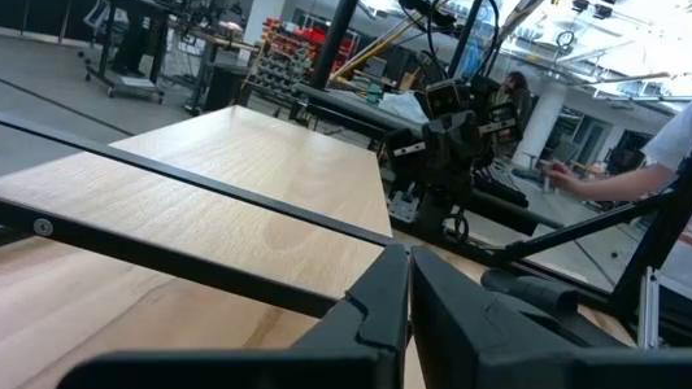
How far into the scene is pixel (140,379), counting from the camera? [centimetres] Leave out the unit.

3.6

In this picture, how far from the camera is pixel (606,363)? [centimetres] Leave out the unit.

3.3

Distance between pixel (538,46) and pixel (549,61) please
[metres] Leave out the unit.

0.200

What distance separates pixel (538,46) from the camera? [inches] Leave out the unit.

158.8

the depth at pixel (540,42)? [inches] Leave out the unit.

158.1

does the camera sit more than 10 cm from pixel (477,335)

No.

